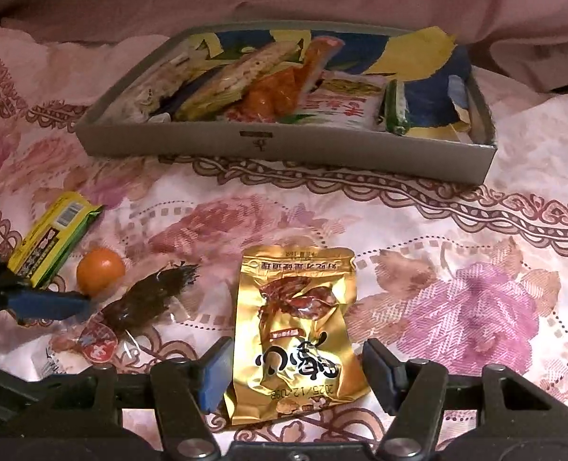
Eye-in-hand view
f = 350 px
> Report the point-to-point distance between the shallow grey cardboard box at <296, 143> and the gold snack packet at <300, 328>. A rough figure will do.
Approximately 143 mm
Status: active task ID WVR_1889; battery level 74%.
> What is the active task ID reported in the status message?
WVR_1889
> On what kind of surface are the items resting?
A pink and white floral cloth
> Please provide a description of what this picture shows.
A black gripper is positioned around a gold snack packet on a floral cloth, with a small orange fruit and other packaged items to the left and a shallow grey box of assorted packets behind.
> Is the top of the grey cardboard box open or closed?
Open
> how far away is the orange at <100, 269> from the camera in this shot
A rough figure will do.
Approximately 202 mm
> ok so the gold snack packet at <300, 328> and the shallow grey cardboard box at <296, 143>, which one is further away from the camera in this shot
The shallow grey cardboard box
